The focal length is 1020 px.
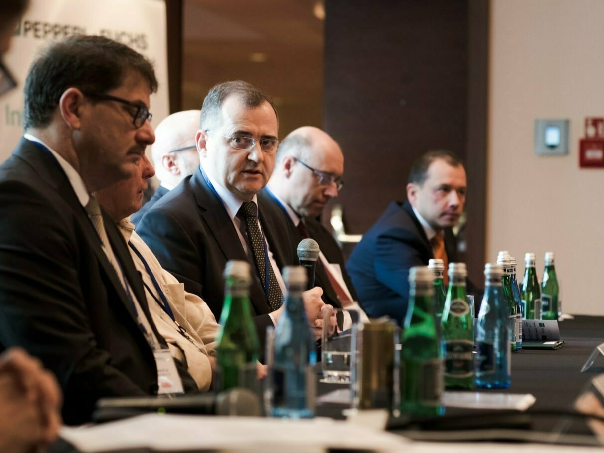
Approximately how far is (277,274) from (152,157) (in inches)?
38.6

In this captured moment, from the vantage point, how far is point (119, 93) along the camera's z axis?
2.15 m

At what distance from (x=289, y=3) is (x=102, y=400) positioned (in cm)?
715

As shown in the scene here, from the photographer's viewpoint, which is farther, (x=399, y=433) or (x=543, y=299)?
(x=543, y=299)

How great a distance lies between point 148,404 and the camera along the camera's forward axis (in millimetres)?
1387

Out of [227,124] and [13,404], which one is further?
[227,124]

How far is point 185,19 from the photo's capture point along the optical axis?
918 cm

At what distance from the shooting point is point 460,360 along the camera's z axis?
1786 millimetres

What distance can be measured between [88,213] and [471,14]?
13.7 feet

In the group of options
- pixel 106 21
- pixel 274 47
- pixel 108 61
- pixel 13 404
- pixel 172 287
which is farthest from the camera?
pixel 274 47

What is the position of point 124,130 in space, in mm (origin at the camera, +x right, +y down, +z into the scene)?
(-382, -206, 2162)

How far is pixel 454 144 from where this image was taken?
241 inches

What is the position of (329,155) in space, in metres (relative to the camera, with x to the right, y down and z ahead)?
(0.13, -0.33, 4.73)

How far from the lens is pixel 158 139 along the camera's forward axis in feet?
12.9

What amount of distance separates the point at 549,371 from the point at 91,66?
118cm

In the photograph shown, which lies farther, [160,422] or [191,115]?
[191,115]

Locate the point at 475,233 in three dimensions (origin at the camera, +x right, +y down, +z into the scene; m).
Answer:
(1.00, 0.04, 5.95)

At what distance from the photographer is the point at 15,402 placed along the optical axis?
1.17 metres

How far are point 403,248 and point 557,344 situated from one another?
5.91ft

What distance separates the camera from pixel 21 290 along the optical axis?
179 centimetres

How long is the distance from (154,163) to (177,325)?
183 cm

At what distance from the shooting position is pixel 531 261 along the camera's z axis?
331 cm

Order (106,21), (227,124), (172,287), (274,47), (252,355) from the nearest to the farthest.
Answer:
(252,355) → (172,287) → (227,124) → (106,21) → (274,47)
